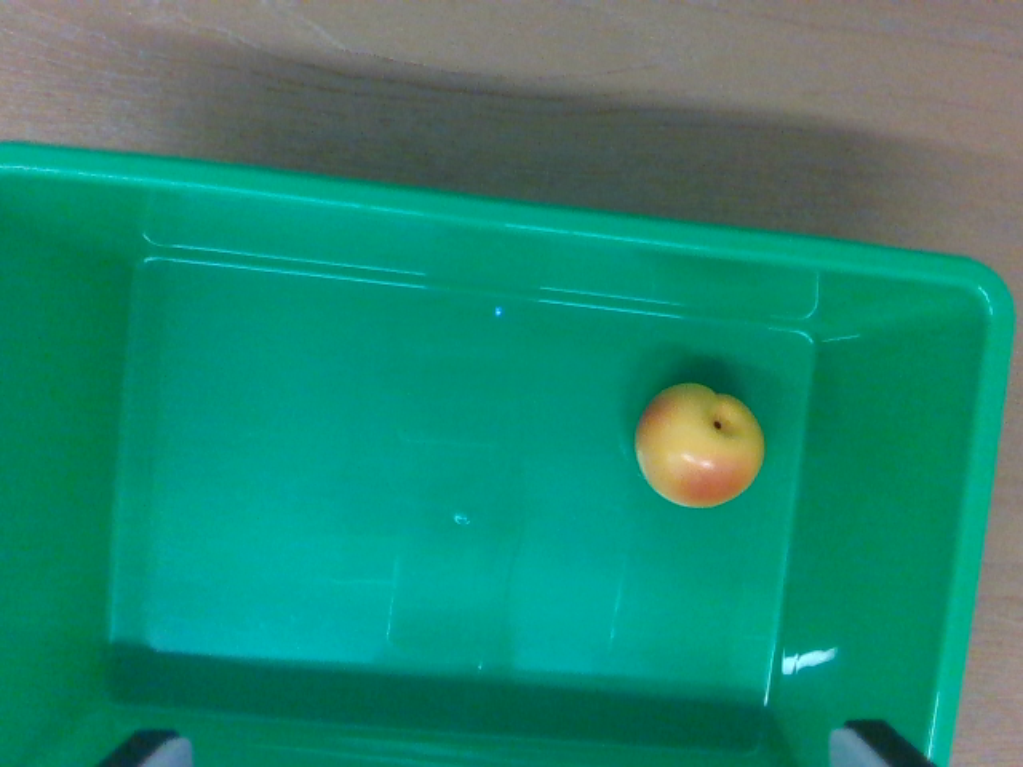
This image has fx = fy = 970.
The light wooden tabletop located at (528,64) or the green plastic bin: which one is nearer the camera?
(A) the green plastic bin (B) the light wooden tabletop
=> (A)
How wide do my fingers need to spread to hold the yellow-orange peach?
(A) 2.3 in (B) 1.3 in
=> (A)
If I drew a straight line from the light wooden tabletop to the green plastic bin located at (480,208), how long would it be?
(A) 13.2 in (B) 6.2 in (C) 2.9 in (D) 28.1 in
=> (B)
